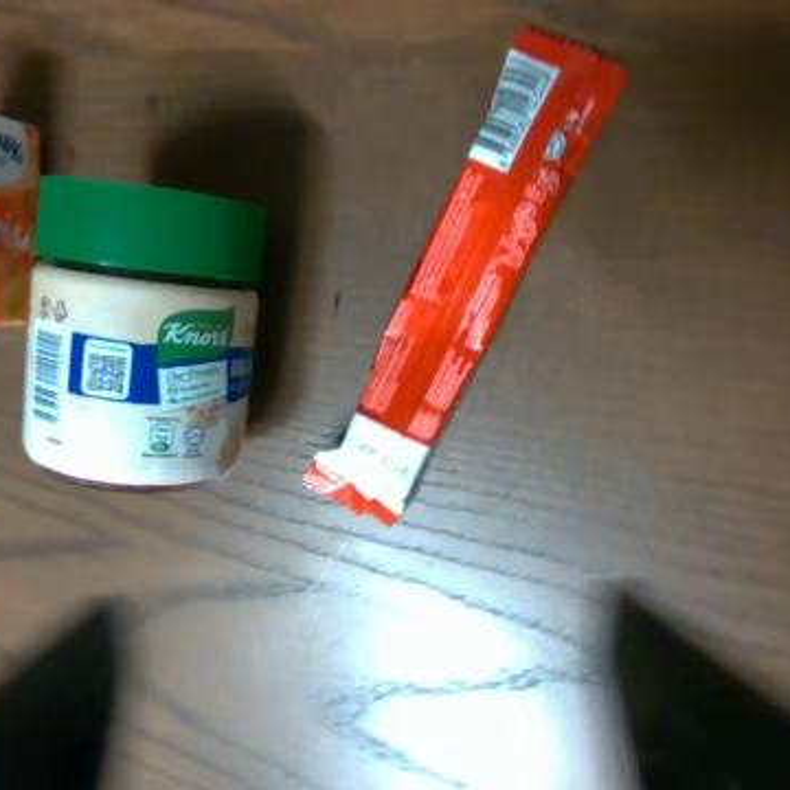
Query: tool tip to the red packet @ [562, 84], distance please
(Unit: m)
Result: The Euclidean distance from the gripper fingertips to the red packet is 0.171 m.
Query: gripper pushed 0.23 m where it points... still short of the jar?
Result: no
Query: Operator question: is the jar on the right of the gripper?
Result: no
Query: wrist cam: the jar above or below the jaws' center line, how far
(Unit: m)
Result: In the eye-in-hand camera, the up/down gap between the gripper's aim and the jar is 0.013 m up.
